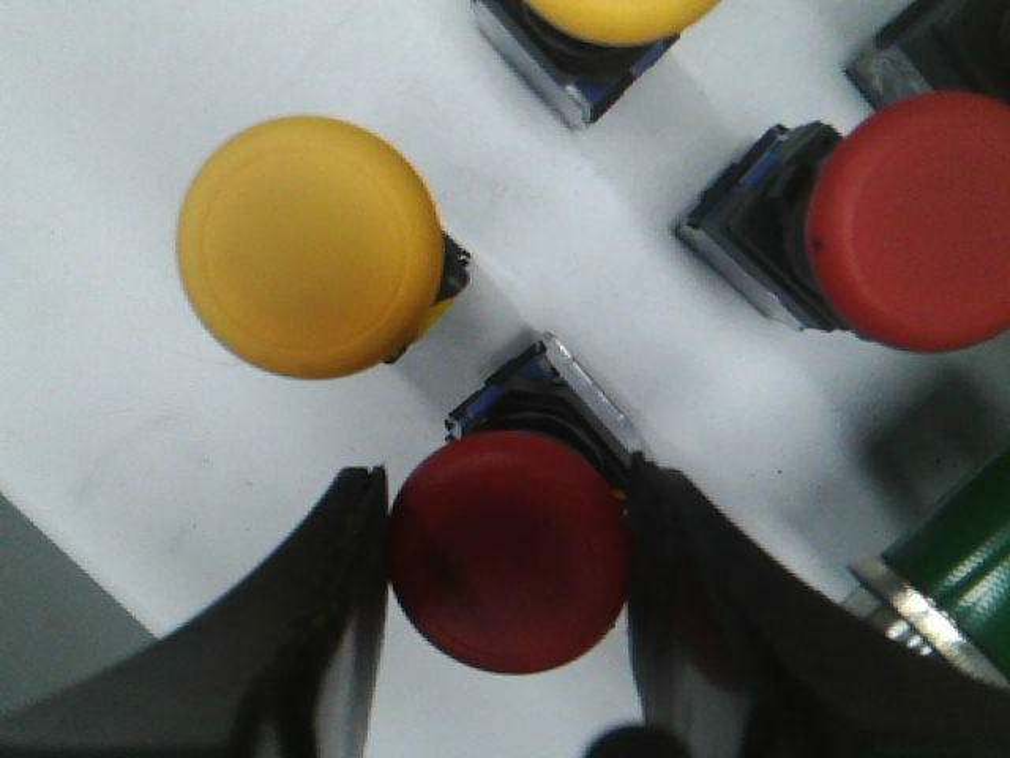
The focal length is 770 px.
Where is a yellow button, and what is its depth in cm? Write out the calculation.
Pixel: (310, 229)
Edge pixels: (179, 247), (442, 247)
Size in pixels = 442 - 179 = 263 px
Physical size ~ 3.8 cm
Distance = focal length * physical size / size in pixels = 770 * 3.8 / 263 = 11.1 cm
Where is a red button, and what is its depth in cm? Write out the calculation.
Pixel: (507, 528)
Edge pixels: (508, 431), (508, 671)
Size in pixels = 671 - 431 = 240 px
Physical size ~ 3.6 cm
Distance = focal length * physical size / size in pixels = 770 * 3.6 / 240 = 11.6 cm
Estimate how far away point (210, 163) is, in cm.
11.1
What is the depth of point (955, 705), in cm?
6.1
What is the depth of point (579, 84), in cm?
15.8
